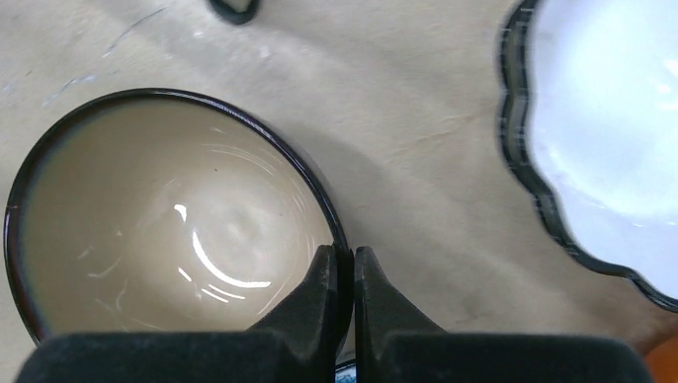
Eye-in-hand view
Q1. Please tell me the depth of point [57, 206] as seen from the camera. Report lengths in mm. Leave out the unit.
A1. 162

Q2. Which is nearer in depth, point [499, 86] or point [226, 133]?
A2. point [226, 133]

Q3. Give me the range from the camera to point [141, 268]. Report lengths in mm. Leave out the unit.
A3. 186

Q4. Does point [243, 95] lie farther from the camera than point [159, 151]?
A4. Yes.

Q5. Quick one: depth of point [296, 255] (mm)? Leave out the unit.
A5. 189

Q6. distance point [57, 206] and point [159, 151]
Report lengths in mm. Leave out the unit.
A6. 42

